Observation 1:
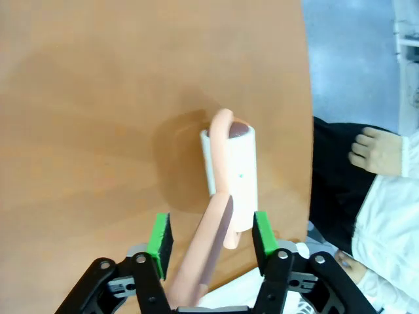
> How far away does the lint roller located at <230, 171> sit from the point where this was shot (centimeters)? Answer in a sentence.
The camera is 18.7 cm from the lint roller located at <230, 171>.
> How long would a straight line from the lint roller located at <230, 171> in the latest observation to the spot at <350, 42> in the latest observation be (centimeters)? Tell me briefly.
~163.6 cm
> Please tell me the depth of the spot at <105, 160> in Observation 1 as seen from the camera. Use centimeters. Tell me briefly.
About 19.4 cm from the camera.
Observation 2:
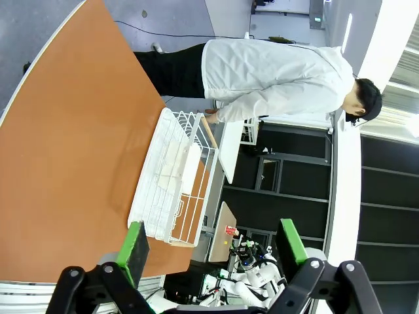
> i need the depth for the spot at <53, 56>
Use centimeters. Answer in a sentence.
Its depth is about 33.7 cm.
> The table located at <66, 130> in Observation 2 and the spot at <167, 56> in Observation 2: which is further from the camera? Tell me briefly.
The spot at <167, 56> in Observation 2, I'd say.
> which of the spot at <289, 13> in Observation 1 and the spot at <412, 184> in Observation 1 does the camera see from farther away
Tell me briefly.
Looks like the spot at <412, 184> in Observation 1.
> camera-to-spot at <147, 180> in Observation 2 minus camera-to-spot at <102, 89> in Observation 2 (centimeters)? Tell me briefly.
Around 23.8 cm, I think.
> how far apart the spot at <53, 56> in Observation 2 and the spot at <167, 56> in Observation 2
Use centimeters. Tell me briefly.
80.6 cm
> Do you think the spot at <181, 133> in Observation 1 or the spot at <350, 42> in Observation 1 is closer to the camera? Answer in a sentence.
I'd say the spot at <181, 133> in Observation 1.
